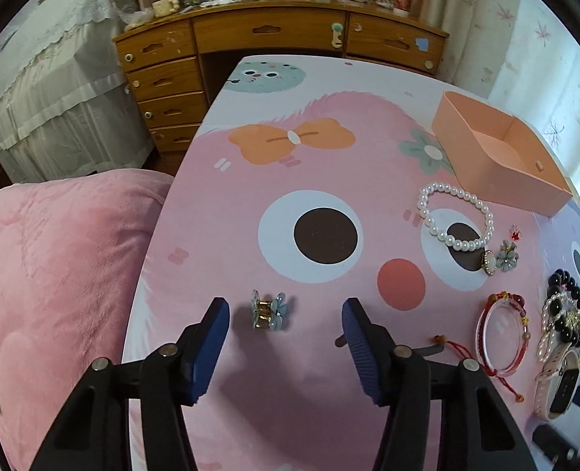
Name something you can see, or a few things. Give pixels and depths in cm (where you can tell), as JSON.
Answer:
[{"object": "pink box", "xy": [499, 151]}, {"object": "cartoon-print table mat", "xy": [324, 163], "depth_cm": 18.9}, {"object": "pearl bracelet", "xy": [455, 220]}]

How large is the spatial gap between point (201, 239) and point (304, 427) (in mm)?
130

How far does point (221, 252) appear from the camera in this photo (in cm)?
15.0

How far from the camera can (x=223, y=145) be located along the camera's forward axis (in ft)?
0.661

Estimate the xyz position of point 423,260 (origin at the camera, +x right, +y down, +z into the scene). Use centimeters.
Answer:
(8.9, 1.6, 14.6)

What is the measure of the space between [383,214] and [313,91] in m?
0.183

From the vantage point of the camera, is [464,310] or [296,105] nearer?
[464,310]

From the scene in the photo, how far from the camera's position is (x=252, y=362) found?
11.7cm

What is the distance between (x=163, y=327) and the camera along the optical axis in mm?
125

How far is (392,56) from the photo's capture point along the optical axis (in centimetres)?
59.5

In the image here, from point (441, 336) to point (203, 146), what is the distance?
23.7 cm

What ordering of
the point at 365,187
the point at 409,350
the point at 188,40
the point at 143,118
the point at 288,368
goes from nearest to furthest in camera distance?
1. the point at 409,350
2. the point at 288,368
3. the point at 365,187
4. the point at 188,40
5. the point at 143,118

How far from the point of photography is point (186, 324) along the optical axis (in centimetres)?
12.7

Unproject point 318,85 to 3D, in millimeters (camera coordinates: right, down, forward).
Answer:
(37, -185, 261)

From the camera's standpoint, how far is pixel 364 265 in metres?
0.145

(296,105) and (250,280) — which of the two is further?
(296,105)

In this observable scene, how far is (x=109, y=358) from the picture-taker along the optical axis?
256mm

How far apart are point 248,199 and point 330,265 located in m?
0.073
